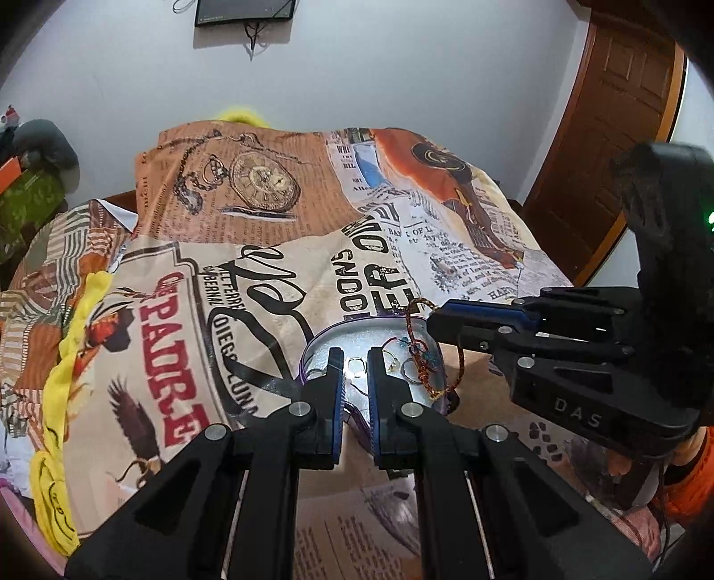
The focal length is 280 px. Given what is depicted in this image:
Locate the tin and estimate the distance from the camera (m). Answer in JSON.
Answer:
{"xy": [312, 352], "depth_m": 0.177}

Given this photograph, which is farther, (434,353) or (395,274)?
(395,274)

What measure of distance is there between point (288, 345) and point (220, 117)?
1.225 metres

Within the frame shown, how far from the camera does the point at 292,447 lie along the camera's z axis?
0.213 ft

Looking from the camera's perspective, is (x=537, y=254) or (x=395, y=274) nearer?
(x=395, y=274)

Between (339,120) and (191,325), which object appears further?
(339,120)

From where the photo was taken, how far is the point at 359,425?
0.498 ft

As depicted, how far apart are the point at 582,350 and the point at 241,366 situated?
20.0 centimetres

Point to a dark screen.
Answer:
[245,11]

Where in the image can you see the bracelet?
(422,352)

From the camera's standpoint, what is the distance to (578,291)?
0.130m

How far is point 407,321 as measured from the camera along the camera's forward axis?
20.1cm

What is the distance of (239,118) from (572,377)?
53.00 inches

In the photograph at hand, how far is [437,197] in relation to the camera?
0.529 metres

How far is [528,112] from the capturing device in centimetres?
133.3

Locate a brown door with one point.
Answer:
(615, 111)

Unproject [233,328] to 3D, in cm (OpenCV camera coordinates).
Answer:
(-9.5, 3.1, 19.2)

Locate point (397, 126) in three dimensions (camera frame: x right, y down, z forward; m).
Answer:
(0.212, -0.849, 1.261)

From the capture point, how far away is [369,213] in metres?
0.358

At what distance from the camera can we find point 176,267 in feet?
0.986

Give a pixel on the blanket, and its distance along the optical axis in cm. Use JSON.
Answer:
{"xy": [250, 232], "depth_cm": 36.3}

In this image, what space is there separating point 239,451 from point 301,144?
2.082ft
